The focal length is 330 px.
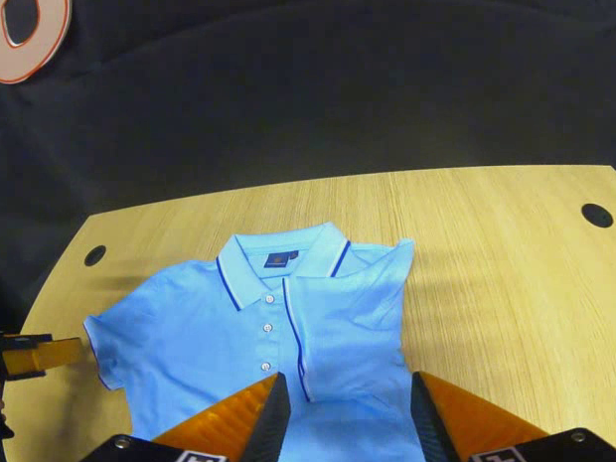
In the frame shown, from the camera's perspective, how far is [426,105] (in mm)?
349

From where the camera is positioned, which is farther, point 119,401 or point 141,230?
point 141,230

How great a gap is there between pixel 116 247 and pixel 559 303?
25.90 inches

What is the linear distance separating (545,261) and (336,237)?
25.5cm

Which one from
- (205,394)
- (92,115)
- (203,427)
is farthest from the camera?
(92,115)

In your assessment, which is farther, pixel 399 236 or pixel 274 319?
pixel 399 236

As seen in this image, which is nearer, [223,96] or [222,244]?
[223,96]

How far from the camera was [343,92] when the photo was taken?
347 millimetres

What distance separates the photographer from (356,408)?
0.733 feet

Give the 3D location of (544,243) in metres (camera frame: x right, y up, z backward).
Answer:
(0.284, -0.015, -0.307)

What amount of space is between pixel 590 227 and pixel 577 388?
9.93 inches

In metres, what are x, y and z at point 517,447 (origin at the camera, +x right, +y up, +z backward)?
(0.056, -0.069, -0.054)

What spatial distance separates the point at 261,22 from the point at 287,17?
28 millimetres

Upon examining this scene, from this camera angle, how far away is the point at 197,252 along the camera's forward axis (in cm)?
43.6

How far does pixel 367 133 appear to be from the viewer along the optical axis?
40.4 centimetres

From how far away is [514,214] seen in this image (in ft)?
1.162

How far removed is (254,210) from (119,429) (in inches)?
15.39

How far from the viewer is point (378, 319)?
28.1 cm

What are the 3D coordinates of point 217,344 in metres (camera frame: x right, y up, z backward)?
(-0.100, -0.135, -0.311)

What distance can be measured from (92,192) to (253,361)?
1.646ft

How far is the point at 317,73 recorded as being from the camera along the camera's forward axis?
0.325 metres

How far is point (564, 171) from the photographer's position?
0.385 m

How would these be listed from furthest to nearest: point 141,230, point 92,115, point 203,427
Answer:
point 141,230 > point 92,115 > point 203,427
